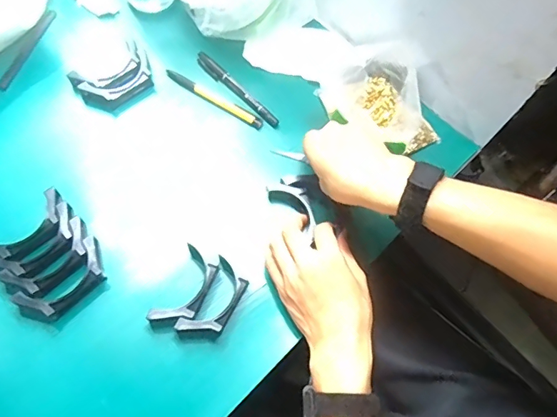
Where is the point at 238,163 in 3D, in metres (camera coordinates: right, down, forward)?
(-0.048, -0.054, 0.551)

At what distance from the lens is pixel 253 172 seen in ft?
1.796

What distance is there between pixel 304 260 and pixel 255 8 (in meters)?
0.286

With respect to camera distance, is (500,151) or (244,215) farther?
(500,151)

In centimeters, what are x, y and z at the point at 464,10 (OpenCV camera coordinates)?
(18.4, -19.6, 45.8)

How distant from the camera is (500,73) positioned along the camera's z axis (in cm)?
46.9

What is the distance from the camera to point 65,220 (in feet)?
1.546

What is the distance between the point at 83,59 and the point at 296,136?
0.288 metres

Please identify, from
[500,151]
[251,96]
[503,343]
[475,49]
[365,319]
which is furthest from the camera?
[500,151]

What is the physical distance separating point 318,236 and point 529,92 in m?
0.255

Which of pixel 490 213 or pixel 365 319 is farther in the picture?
pixel 365 319

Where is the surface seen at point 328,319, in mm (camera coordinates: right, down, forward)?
(44, 98, 411)

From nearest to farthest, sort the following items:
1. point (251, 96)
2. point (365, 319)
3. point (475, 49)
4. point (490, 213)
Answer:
1. point (490, 213)
2. point (365, 319)
3. point (475, 49)
4. point (251, 96)

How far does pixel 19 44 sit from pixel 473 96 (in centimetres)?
54.4

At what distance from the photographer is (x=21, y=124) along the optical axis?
544 millimetres

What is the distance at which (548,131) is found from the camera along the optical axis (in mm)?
1250

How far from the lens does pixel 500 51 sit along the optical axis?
45.2 cm

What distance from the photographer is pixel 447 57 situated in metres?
0.508

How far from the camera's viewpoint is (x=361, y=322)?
42.0cm

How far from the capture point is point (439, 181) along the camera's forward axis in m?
0.389

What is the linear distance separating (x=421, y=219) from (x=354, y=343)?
124 millimetres

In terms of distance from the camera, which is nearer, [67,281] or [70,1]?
[67,281]

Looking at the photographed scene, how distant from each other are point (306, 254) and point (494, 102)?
0.266 metres
